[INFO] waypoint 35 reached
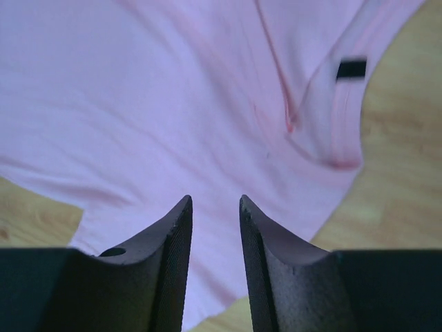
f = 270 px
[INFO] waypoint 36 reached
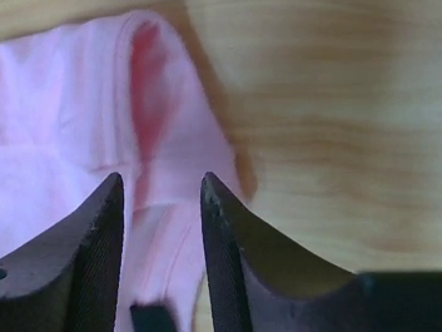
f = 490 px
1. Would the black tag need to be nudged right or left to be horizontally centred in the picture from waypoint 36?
Right.
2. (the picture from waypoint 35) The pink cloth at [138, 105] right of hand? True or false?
False.
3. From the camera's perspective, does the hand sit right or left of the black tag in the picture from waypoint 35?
Left.
